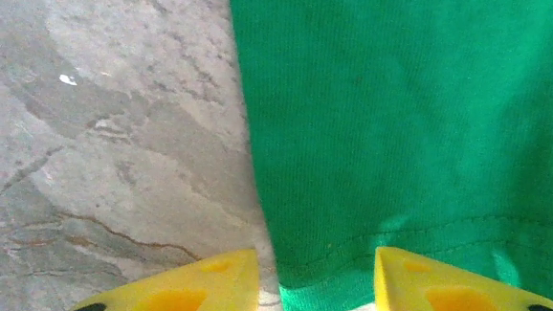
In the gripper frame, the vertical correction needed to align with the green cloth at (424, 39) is 5.5 cm up.
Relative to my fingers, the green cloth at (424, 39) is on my right.
